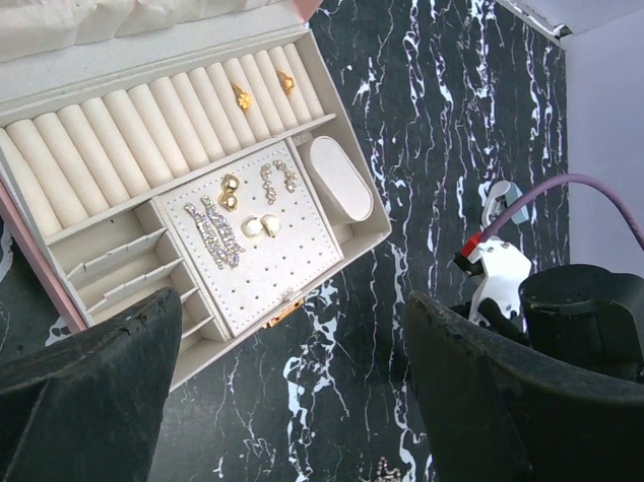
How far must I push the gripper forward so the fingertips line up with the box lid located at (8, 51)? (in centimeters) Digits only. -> 11.7
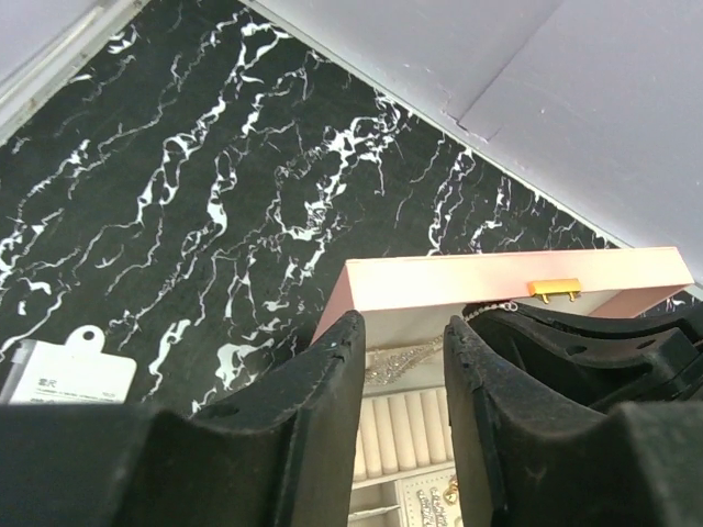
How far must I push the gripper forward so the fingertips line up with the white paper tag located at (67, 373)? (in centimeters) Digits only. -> 8.9
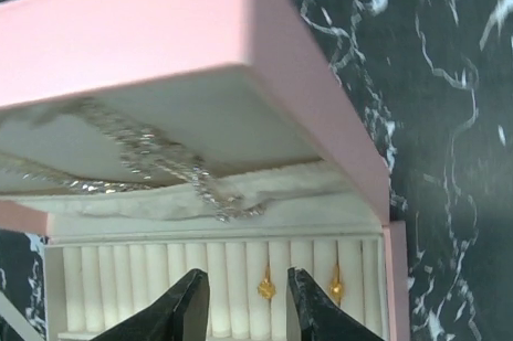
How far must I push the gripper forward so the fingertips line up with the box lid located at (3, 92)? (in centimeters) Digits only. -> 1.0
